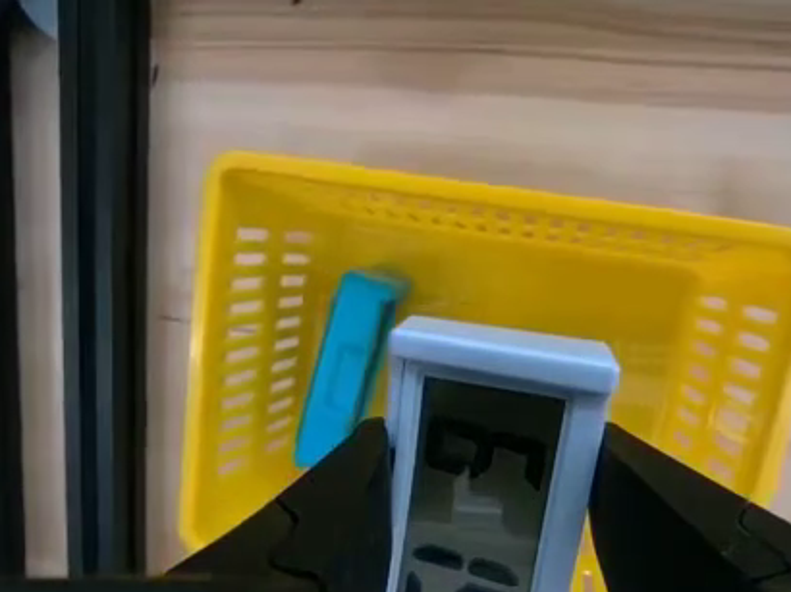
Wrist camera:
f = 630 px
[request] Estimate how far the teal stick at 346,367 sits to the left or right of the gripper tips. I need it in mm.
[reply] left by 35mm
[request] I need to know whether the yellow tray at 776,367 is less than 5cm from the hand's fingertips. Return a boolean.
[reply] false
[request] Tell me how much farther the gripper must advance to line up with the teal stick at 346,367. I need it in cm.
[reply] 7cm
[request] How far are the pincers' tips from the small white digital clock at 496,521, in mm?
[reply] 14mm
